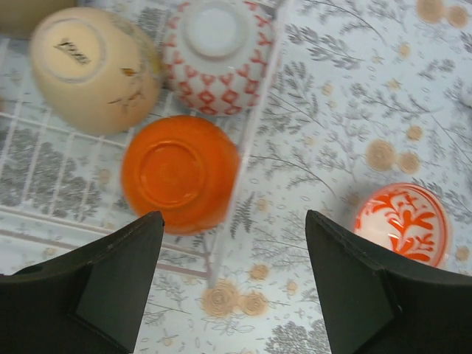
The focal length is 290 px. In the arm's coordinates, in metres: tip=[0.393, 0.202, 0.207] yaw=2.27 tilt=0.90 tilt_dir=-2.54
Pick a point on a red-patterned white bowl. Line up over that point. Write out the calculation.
Red-patterned white bowl: at (217, 44)
Where the gripper would land: (221, 205)
Gap right in the image ≈ -0.004 m
Gap up in the image ≈ 0.129 m
Image right, in the arm's axes = (cos(yaw), sin(yaw)) = (cos(2.27), sin(2.27)) = (-0.644, 0.765)
Image up, in the arm's axes = (-sin(yaw), cos(yaw)) = (-0.765, -0.644)
Move = gap right * image right + gap up * image up = -0.004 * (-0.644, 0.765) + 0.129 * (-0.765, -0.644) = (-0.096, -0.086) m
Target = tip + move = (0.393, 0.202) + (-0.096, -0.086) = (0.297, 0.116) m
Length of the move = sqrt((-0.096)^2 + (-0.086)^2) = 0.129 m
Already lined up (within 0.02 m)? 0.129 >= 0.02, so no
